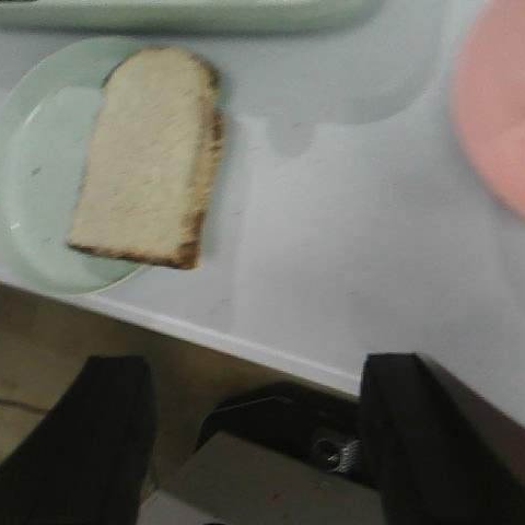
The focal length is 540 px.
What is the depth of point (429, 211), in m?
0.284
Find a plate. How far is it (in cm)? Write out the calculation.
Pixel: (37, 141)
Endpoints: (60, 50), (60, 293)
Apparent size = 293 - 50 = 243 px
Actual size ≈ 17.6 cm
Distance = focal length * actual size / apparent size = 540 * 17.6 / 243 = 39.1 cm
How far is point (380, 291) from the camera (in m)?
0.286
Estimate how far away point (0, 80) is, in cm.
44.4
